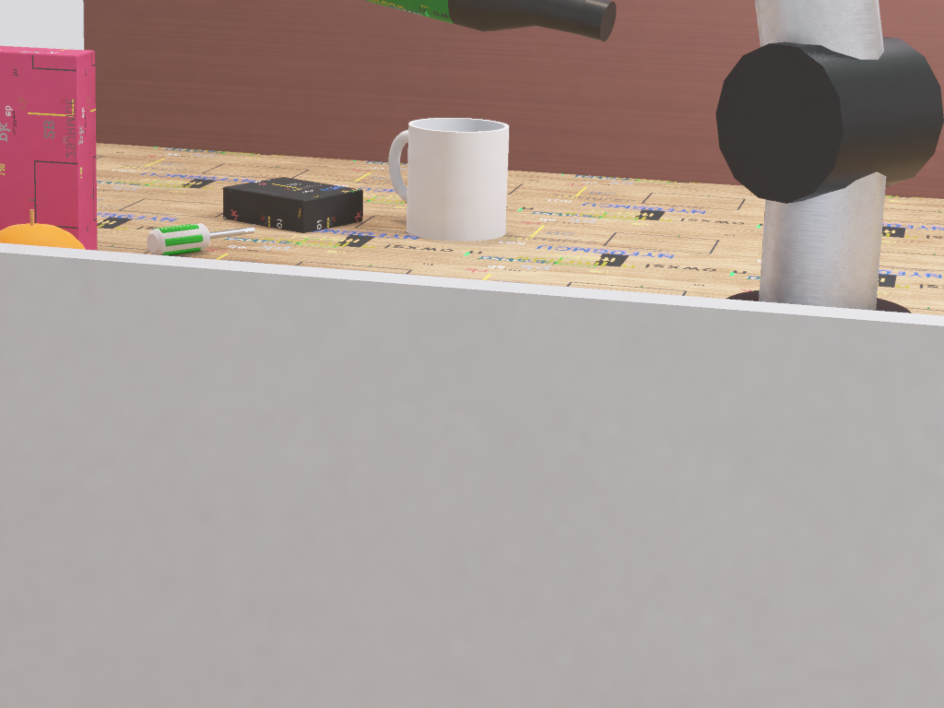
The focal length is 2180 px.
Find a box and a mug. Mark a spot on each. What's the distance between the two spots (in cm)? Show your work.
Box: pixel (293, 205), depth ≈ 182.5 cm
Mug: pixel (454, 178), depth ≈ 179.9 cm
Difference in the image plane ≈ 13.6 cm
Depth difference = 182.5 - 179.9 = 2.6 cm
Straight-line distance = √(difference in the image plane² + depth difference²) = √(13.6² + 2.6²) = 13.8 cm
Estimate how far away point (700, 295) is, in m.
1.635
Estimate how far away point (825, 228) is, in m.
1.389
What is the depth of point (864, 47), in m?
1.375
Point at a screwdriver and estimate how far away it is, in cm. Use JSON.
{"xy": [186, 238], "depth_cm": 171.4}
